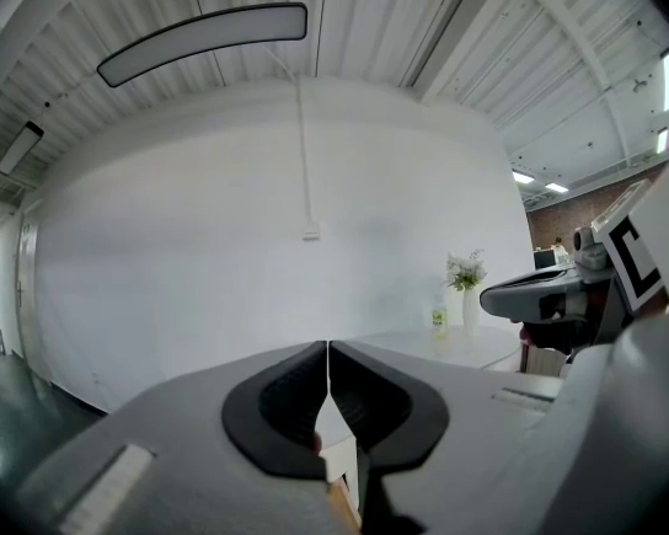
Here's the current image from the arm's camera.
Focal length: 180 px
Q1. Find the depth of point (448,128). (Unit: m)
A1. It's 1.191 m away.

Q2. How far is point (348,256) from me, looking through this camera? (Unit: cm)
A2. The depth is 98.6 cm.

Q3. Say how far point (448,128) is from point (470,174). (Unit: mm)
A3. About 447 mm apart.

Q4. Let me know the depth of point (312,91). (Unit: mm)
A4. Close to 1029 mm.

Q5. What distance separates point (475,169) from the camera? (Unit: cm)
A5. The depth is 119.3 cm.

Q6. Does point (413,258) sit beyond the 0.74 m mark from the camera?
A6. Yes.

